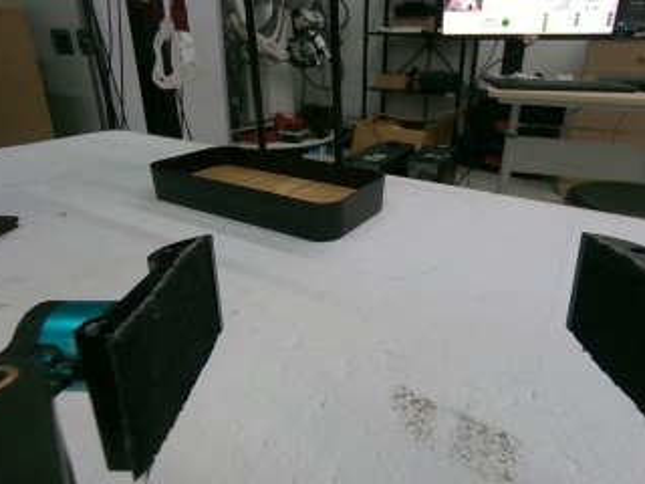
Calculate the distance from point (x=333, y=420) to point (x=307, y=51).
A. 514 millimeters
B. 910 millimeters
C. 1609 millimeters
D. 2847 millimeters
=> D.
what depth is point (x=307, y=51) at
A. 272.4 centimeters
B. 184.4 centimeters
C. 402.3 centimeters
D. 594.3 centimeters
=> A.
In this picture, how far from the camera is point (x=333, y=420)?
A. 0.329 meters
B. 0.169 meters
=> B.
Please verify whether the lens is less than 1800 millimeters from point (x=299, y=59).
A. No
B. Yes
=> A.
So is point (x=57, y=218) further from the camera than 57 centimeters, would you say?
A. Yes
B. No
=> B.
